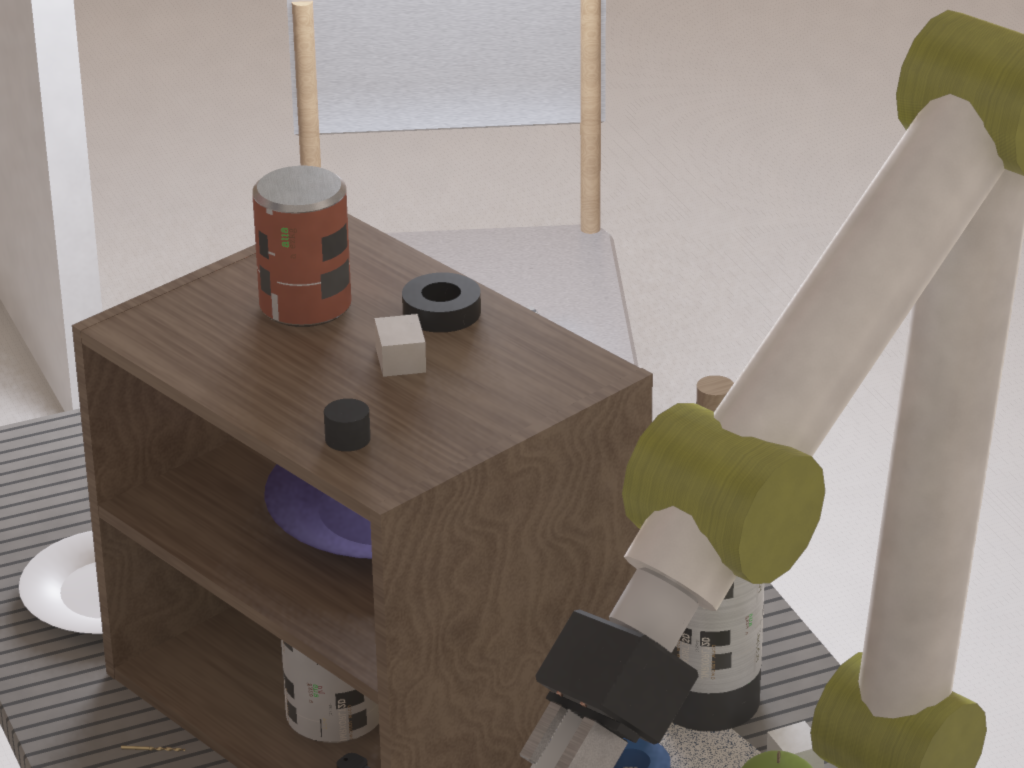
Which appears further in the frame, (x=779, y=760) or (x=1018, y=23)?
(x=1018, y=23)

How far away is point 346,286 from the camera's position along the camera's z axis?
250.2 cm

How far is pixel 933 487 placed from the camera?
2.249 meters

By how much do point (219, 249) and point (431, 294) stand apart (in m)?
2.755

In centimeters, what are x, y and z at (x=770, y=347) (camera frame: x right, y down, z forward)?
(17.0, -2.4, 207.4)

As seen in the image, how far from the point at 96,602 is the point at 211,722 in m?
0.218

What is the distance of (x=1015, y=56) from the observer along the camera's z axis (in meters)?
2.105

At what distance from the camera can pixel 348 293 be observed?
2.509 meters

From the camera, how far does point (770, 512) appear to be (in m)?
2.025

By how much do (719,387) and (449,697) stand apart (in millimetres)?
326

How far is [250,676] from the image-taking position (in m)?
2.662

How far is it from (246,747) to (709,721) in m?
0.383

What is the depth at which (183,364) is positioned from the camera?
2.453 m

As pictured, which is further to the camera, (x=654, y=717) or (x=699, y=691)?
(x=699, y=691)

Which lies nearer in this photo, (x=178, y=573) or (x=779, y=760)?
(x=779, y=760)

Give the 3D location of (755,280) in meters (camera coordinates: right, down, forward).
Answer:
(0.397, -0.169, 5.131)

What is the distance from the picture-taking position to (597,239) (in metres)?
4.311
